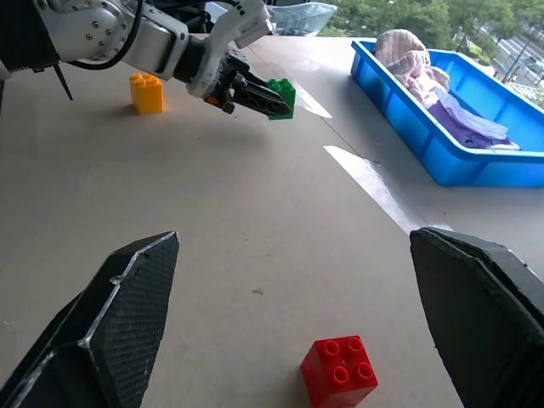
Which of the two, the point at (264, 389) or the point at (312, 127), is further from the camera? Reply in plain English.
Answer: The point at (312, 127) is further.
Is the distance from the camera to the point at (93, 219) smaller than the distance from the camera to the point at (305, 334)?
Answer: No.
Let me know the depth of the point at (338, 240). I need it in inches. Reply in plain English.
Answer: It's roughly 11.9 in from the lens.
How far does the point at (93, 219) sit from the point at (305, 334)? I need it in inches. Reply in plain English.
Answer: I get 7.6 in.
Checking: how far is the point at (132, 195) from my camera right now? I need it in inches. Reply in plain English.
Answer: It's 12.0 in away.
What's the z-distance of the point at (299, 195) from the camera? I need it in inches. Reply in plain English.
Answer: Its depth is about 13.3 in.
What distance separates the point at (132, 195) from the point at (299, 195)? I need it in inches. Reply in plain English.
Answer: 6.3 in or so.
